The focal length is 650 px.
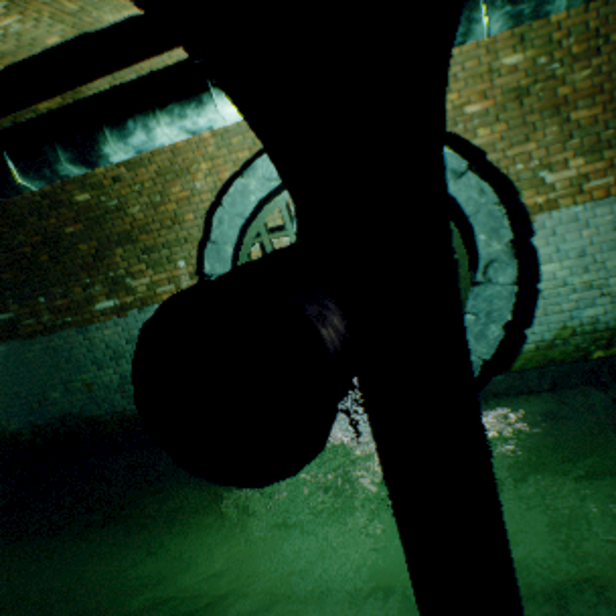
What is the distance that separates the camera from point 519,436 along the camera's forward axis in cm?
713

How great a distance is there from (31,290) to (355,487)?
5.11 meters

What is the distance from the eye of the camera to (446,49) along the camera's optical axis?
2391 millimetres

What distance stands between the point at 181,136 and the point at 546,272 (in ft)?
14.0

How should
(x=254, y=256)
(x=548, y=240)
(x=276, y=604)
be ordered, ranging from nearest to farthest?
(x=276, y=604), (x=548, y=240), (x=254, y=256)

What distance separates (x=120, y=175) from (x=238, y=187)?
1477mm

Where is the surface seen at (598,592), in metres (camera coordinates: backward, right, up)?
(-4.56, 1.83, -1.85)

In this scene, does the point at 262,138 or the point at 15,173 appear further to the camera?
the point at 15,173

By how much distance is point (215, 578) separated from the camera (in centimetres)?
584

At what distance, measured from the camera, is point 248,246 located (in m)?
7.34

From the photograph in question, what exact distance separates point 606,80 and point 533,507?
13.5 feet

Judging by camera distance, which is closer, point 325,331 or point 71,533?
point 325,331

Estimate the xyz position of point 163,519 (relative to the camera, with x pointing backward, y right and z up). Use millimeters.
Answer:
(-7248, -1693, -2433)

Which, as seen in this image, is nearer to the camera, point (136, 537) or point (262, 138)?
point (262, 138)

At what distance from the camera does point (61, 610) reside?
5.49 meters

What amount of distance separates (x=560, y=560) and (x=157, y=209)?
5.55 metres

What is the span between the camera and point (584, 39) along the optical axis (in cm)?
663

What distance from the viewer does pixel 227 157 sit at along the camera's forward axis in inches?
293

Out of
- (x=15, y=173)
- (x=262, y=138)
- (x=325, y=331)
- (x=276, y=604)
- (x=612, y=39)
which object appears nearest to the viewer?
(x=325, y=331)

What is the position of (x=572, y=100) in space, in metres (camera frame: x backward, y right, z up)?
(-6.97, 2.54, 2.06)

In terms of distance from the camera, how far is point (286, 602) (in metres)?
5.03

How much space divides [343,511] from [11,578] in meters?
3.65

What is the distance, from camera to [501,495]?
642 cm
